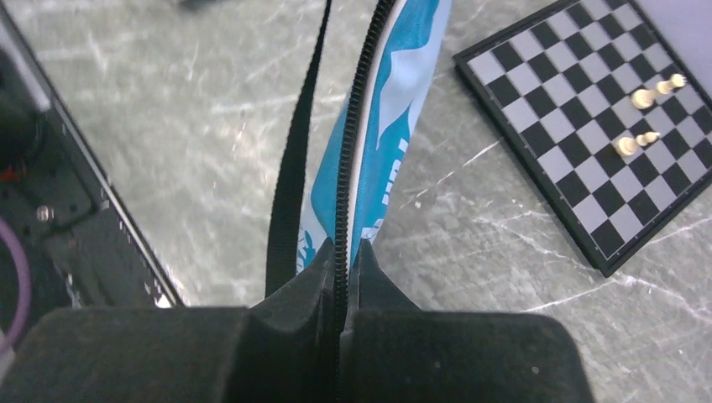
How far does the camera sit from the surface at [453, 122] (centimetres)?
44.3 cm.

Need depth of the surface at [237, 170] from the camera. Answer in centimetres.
38.1 cm.

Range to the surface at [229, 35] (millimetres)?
412 mm.

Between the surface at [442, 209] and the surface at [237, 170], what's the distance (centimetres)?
22.8 cm.

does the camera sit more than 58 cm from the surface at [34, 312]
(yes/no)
No.

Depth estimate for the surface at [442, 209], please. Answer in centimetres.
41.6 cm.

